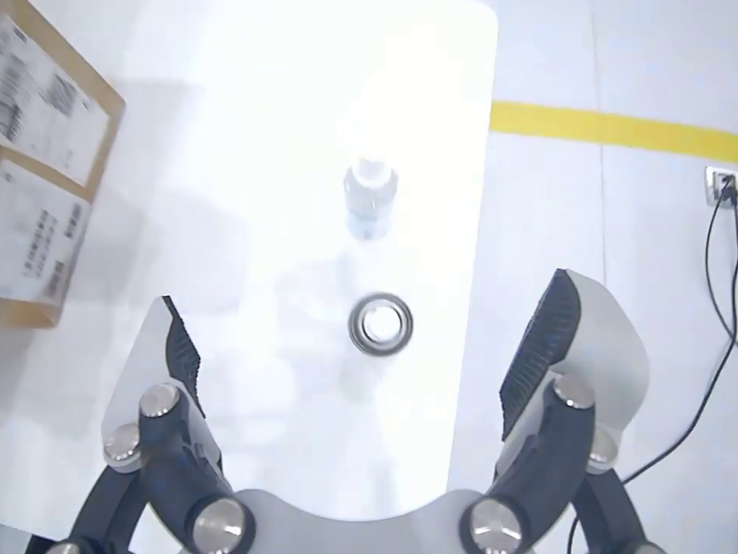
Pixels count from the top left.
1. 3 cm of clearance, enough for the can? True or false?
False
